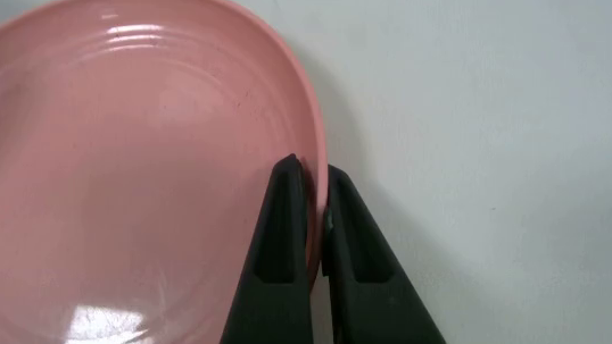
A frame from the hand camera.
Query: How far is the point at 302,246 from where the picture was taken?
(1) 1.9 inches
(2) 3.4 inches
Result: (2)
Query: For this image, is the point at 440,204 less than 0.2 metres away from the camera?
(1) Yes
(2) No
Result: (1)
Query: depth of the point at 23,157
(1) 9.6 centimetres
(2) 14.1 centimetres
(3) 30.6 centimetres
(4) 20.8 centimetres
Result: (2)
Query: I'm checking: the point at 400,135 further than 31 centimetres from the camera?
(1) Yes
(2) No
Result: (2)
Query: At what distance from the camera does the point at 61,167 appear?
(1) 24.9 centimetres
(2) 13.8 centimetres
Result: (2)
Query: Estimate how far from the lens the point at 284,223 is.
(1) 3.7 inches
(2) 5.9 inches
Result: (1)
